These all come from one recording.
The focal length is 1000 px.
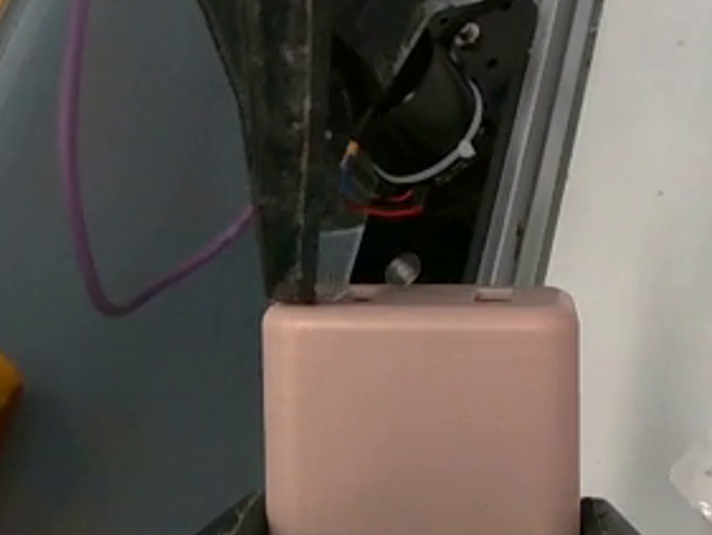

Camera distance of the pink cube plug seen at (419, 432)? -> around 4.8 in
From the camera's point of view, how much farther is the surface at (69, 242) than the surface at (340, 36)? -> around 11.1 in
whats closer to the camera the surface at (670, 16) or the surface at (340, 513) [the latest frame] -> the surface at (340, 513)
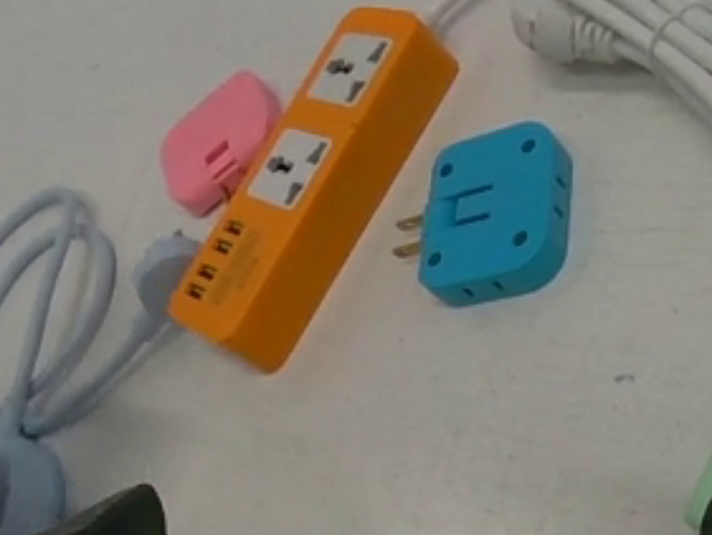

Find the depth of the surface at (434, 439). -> around 13.7 in
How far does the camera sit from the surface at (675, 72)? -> around 12.9 in
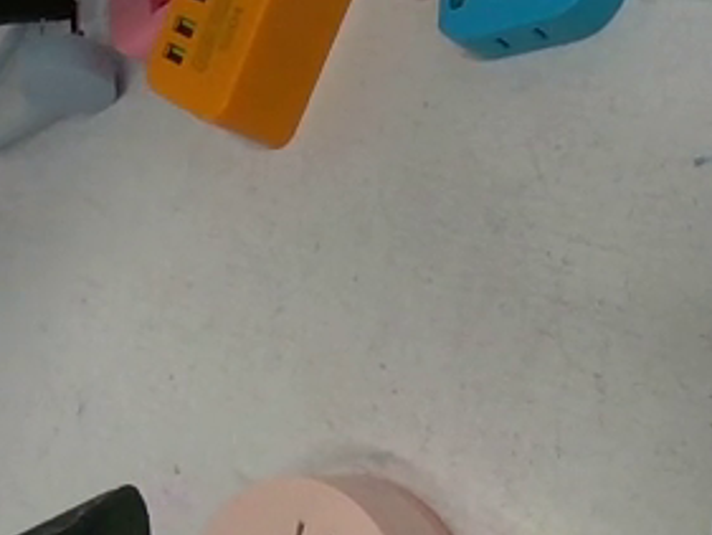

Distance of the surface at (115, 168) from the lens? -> around 16.7 in
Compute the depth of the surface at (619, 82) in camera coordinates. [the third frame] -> around 10.6 in
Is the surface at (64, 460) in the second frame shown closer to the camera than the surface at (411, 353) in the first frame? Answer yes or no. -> no
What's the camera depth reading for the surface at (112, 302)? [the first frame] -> around 24.7 in
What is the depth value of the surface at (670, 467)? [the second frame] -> around 11.3 in
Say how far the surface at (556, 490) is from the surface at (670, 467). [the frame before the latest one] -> around 1.5 in
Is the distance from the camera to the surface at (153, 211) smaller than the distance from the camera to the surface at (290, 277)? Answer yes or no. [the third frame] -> no
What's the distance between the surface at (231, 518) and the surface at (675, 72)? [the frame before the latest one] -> around 9.2 in
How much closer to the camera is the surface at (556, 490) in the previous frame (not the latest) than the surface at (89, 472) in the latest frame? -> 3.7 in
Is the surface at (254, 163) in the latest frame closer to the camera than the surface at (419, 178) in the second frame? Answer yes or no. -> yes
